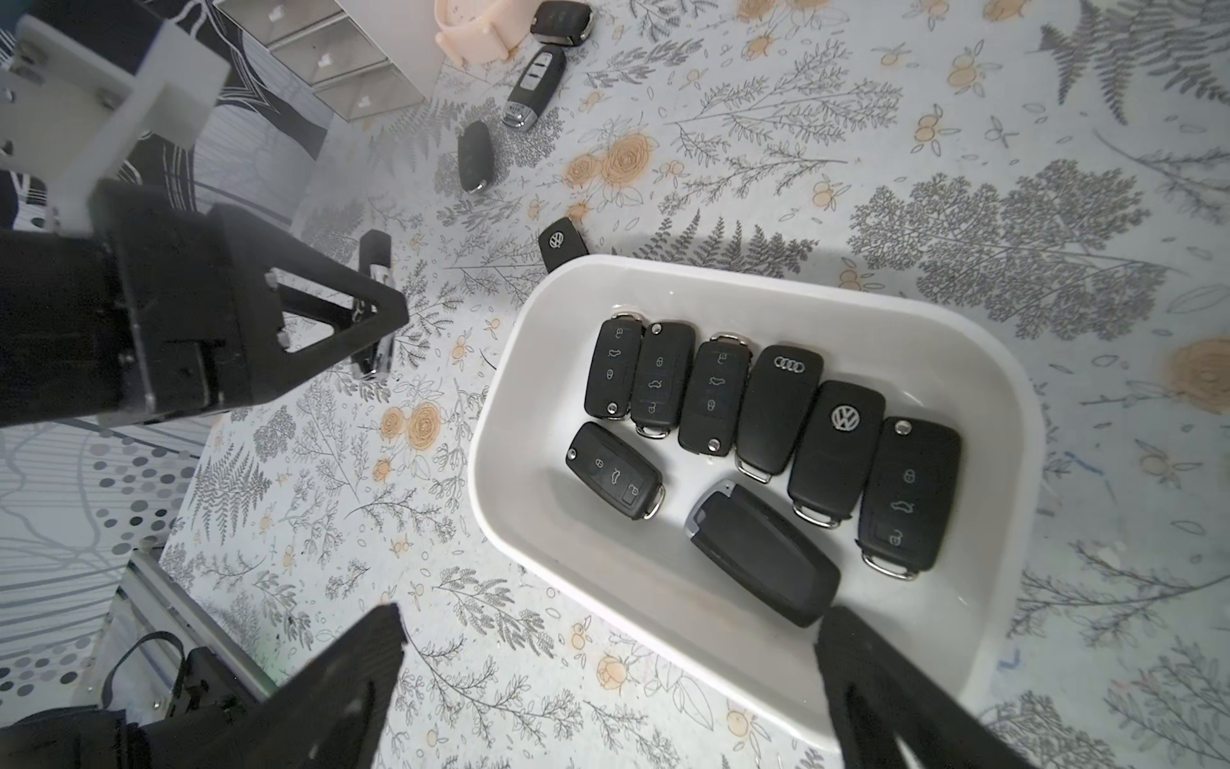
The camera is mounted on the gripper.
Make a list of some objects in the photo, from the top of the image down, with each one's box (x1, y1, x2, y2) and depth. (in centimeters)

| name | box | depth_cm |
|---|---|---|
| white drawer unit | [218, 0, 443, 120] | 44.8 |
| black car key | [502, 45, 565, 132] | 39.2 |
| black car key | [457, 121, 494, 194] | 40.4 |
| black car key | [538, 217, 589, 273] | 33.1 |
| white plastic tray | [469, 256, 1044, 749] | 25.1 |
| black car key | [584, 313, 643, 419] | 28.6 |
| black car key | [630, 322, 695, 439] | 26.6 |
| black car key | [678, 334, 751, 456] | 24.8 |
| black car key | [735, 345, 824, 483] | 23.1 |
| black car key | [787, 380, 885, 529] | 21.4 |
| black car key | [857, 417, 962, 580] | 19.7 |
| black car key | [566, 422, 664, 520] | 26.6 |
| black car key | [685, 481, 840, 627] | 22.0 |

